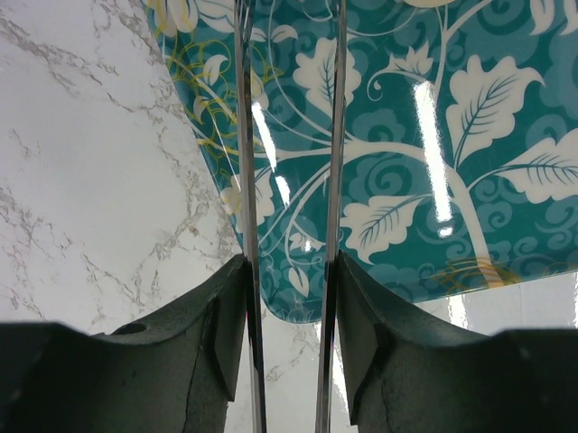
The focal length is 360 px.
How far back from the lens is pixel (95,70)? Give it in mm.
Around 199 millimeters.
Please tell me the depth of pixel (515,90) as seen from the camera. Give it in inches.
Around 7.3 inches.
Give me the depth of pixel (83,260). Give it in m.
Around 0.254 meters.
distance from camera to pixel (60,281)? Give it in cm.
Around 26.4 centimeters.
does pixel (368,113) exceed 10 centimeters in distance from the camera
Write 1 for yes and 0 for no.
1
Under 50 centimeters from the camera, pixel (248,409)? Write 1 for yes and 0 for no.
1
